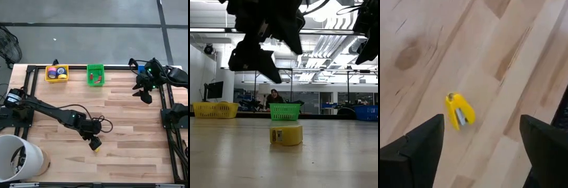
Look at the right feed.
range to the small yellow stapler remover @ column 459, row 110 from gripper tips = 6.7 centimeters
